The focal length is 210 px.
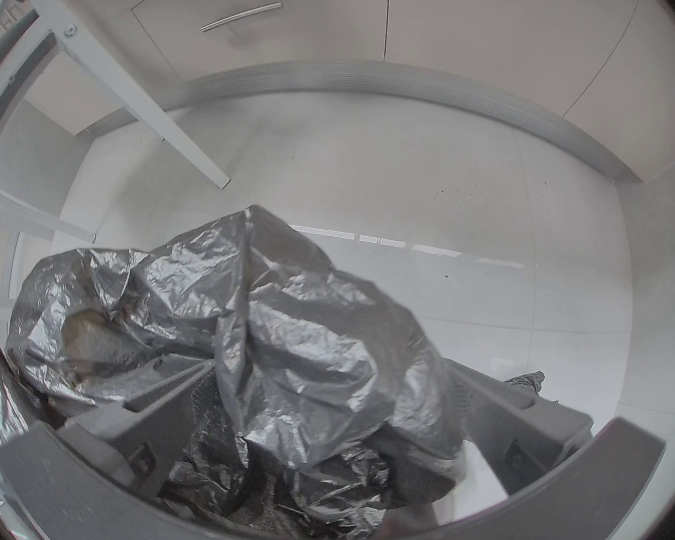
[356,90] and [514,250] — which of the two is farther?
[356,90]

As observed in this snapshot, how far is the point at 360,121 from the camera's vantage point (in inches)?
14.21

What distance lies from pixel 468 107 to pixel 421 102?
0.361 feet

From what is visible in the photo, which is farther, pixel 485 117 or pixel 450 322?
pixel 485 117

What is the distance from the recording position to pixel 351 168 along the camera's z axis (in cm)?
34.4

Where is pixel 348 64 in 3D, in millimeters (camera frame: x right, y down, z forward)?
(29, -402, 302)

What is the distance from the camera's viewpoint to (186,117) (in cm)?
40.8

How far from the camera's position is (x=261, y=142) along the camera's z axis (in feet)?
1.208

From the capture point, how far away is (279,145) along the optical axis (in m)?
0.363

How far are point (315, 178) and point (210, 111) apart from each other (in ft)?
1.282

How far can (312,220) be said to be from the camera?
333 mm

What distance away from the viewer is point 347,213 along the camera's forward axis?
0.332 meters

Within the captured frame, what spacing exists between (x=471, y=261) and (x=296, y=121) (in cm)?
42.7

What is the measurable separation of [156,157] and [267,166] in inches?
14.39

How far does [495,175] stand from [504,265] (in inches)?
6.90

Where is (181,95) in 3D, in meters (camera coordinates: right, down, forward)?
(-0.437, -0.493, 0.379)

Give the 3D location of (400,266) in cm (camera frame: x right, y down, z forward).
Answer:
(9.7, -0.4, 31.4)

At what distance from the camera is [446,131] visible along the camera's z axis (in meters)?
0.347

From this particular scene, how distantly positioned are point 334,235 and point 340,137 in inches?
7.89

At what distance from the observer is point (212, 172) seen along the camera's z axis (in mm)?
311
